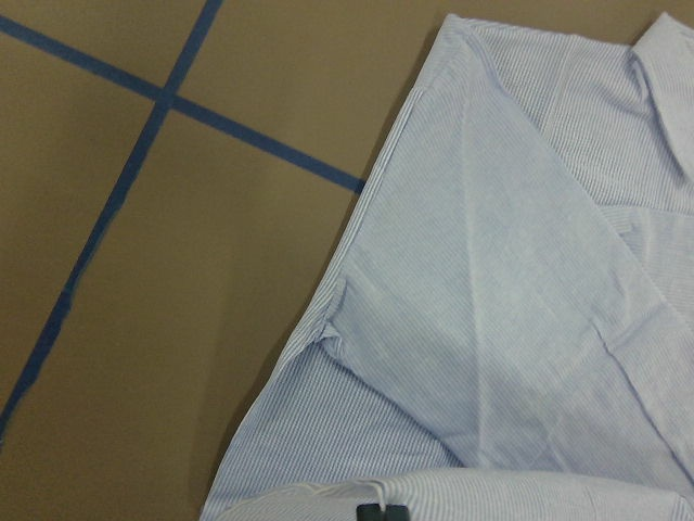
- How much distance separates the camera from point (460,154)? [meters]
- Roughly 0.353 meters.
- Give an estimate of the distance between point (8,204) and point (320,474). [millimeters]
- 259 millimeters
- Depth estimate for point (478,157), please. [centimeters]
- It's about 35.4 centimeters away.
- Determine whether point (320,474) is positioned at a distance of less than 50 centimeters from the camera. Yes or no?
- yes
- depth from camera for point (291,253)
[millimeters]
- I'd say 333 millimeters.
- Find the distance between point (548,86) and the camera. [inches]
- About 14.4 inches.
